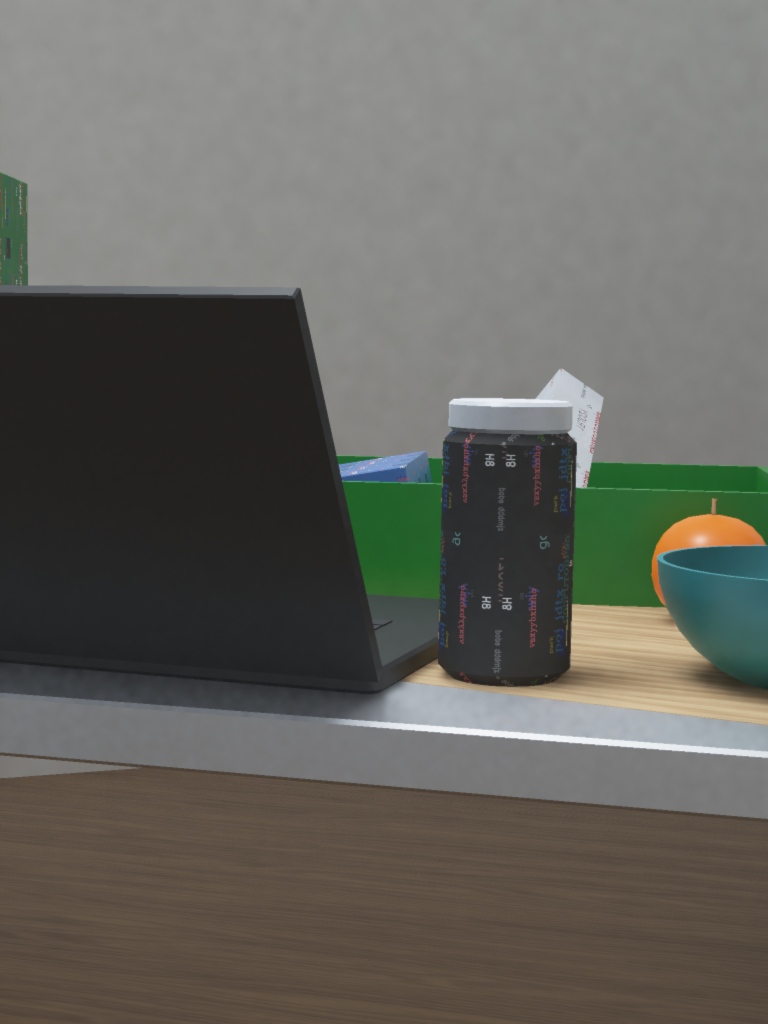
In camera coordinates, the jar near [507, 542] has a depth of 31.5 inches.
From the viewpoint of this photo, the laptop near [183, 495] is 29.2 inches away.
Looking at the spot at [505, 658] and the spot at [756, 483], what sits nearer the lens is the spot at [505, 658].
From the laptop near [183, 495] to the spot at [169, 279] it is 127.0 inches.
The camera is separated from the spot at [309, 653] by 30.9 inches.
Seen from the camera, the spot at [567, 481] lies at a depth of 31.9 inches.
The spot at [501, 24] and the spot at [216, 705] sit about 142.8 inches from each other.
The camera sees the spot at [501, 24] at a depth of 162.6 inches.
